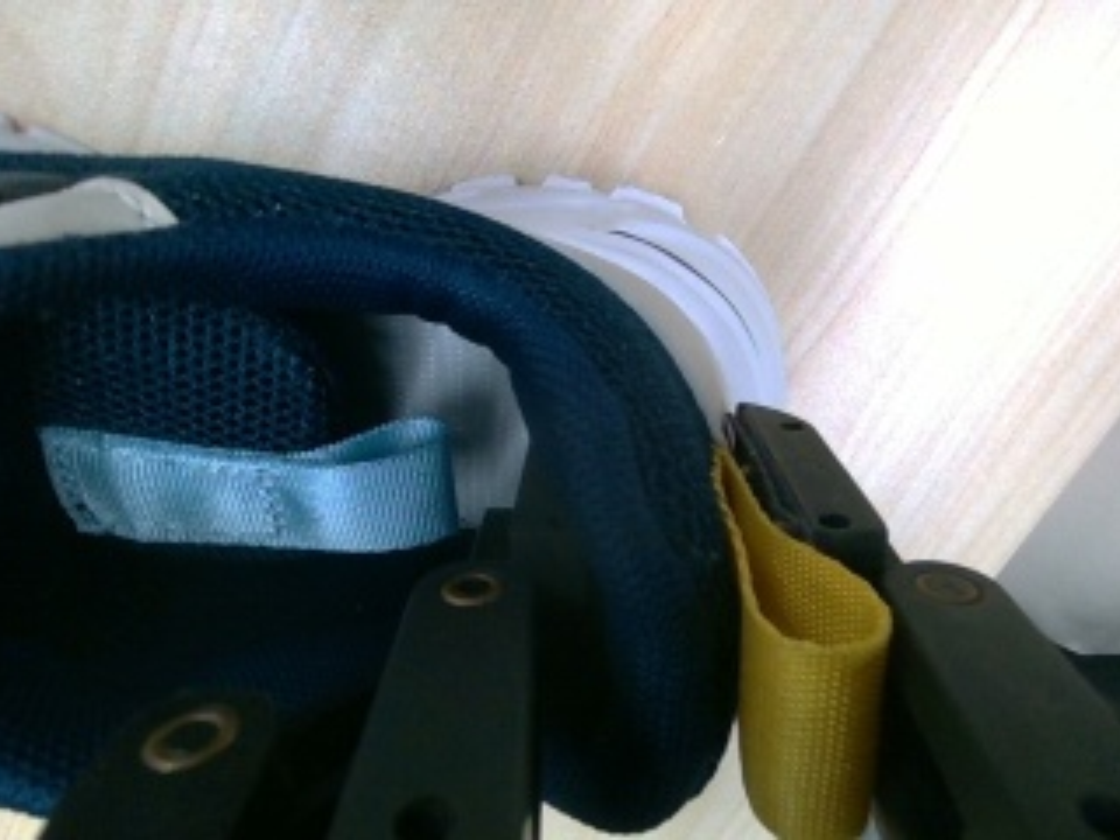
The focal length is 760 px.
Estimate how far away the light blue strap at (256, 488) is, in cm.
10.2
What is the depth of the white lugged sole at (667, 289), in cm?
16.4
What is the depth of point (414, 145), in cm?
15.0
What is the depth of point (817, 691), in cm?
6.6
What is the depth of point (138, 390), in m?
0.09
